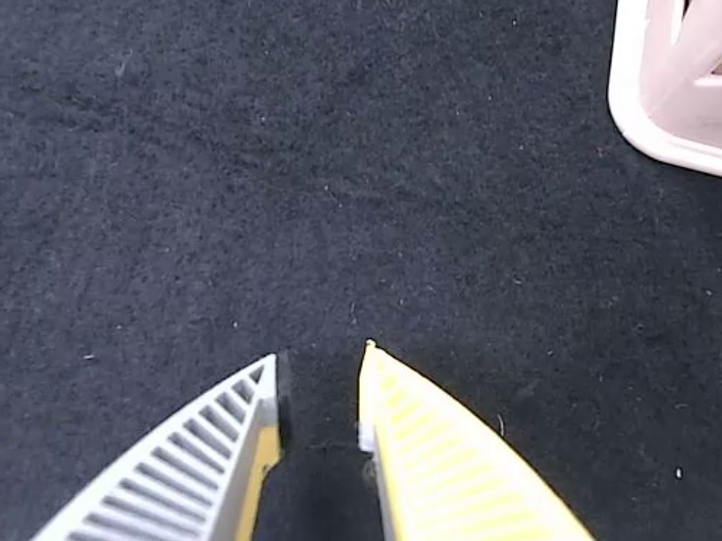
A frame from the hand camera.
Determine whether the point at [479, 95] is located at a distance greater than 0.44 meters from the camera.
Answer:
No
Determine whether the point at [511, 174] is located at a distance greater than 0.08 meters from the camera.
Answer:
Yes
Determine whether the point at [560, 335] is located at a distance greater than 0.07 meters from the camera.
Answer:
Yes
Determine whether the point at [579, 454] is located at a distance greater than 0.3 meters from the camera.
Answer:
No
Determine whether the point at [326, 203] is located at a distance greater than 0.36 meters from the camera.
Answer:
No
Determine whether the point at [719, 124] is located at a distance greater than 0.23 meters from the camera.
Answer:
No
